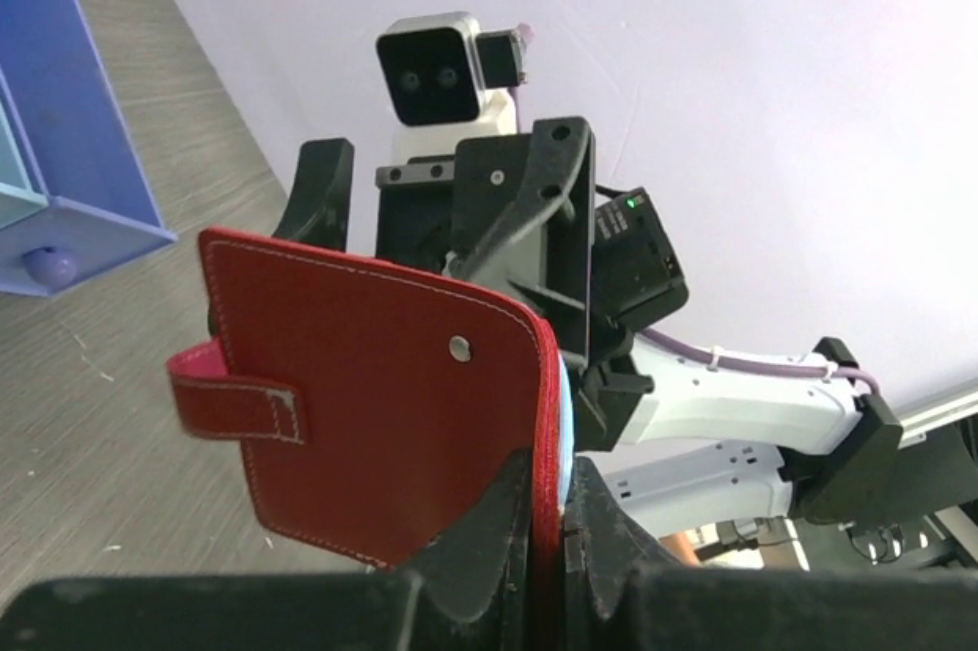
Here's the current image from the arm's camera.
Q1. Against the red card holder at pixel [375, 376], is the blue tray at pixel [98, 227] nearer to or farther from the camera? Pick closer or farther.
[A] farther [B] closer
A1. A

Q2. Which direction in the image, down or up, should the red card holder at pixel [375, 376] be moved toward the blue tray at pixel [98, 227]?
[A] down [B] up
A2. B

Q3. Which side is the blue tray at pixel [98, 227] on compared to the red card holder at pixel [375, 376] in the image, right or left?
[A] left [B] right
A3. A

